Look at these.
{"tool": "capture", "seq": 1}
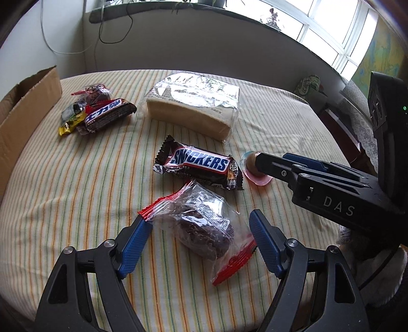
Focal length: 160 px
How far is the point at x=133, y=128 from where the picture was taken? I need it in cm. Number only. 16.9
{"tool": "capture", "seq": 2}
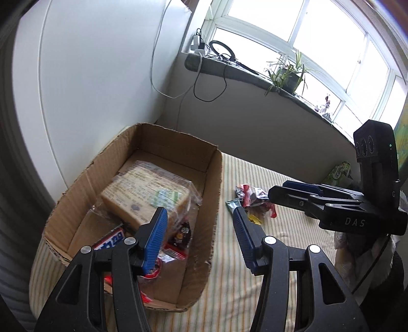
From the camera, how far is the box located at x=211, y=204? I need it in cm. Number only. 20.7
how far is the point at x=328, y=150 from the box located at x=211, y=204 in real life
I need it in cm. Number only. 93.3
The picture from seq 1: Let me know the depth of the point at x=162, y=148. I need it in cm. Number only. 14.1
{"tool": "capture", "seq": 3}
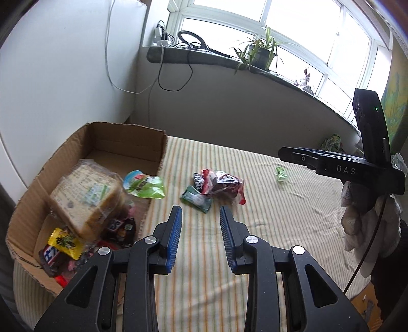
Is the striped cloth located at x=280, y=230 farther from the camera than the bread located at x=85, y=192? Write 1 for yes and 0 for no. 1
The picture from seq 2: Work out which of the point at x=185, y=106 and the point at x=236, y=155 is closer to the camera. point at x=185, y=106
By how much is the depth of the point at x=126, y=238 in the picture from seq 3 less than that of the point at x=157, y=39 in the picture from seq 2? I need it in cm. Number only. 14.8
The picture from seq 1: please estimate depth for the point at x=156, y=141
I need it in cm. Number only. 16.5
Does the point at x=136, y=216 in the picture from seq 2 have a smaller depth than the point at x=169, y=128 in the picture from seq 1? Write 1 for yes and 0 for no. 1
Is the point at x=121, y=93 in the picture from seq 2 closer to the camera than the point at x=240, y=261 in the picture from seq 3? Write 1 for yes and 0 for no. 0
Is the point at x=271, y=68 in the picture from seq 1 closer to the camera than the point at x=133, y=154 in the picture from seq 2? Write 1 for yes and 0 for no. 0
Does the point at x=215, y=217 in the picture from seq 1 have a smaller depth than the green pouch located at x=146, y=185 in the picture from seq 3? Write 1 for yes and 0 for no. 1
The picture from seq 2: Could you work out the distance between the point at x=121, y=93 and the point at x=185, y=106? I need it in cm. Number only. 43.4
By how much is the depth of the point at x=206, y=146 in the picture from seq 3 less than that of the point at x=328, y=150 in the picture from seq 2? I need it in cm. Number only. 36.6
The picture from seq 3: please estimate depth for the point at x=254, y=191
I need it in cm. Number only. 28.4
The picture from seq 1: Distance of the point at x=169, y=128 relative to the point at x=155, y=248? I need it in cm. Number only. 13.3
